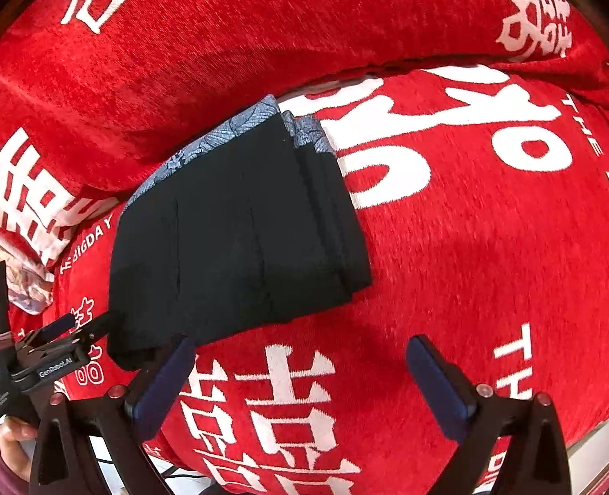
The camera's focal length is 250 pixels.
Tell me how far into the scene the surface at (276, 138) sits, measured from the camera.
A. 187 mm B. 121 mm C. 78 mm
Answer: A. 187 mm
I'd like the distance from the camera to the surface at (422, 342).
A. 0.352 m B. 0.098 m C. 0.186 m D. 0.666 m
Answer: B. 0.098 m
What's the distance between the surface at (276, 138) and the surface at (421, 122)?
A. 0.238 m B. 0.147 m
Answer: B. 0.147 m
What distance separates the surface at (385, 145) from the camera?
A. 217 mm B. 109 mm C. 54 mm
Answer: A. 217 mm
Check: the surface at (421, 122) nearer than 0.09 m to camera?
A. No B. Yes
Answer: A. No
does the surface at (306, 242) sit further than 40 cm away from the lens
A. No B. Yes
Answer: A. No
